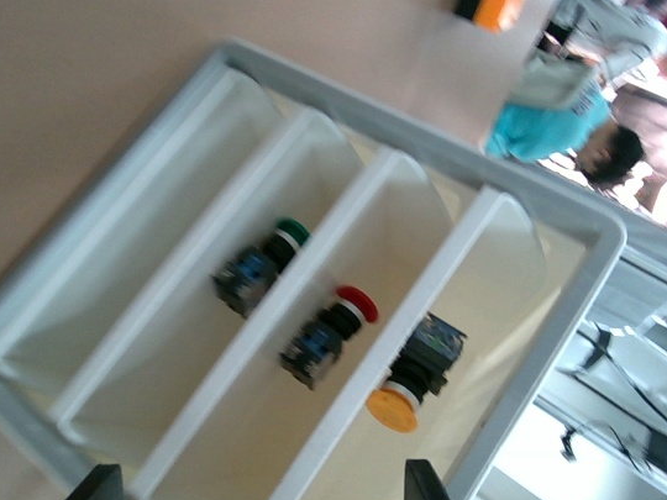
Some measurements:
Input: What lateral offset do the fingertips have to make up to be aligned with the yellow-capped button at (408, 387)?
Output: Around 8.2 cm right.
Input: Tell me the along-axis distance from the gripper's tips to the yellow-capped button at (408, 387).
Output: Looks like 14.4 cm.
